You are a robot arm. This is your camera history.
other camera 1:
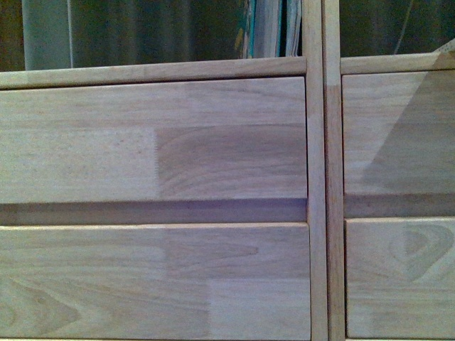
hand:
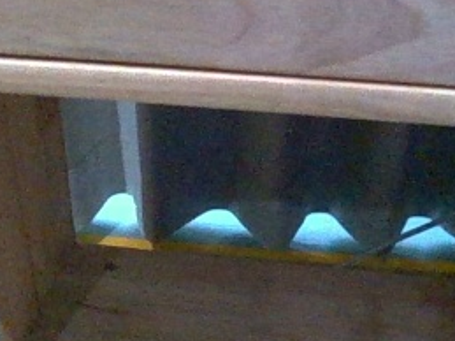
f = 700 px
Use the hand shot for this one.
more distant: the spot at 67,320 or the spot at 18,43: the spot at 67,320
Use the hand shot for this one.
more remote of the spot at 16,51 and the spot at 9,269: the spot at 9,269
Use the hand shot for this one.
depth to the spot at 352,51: 325 mm
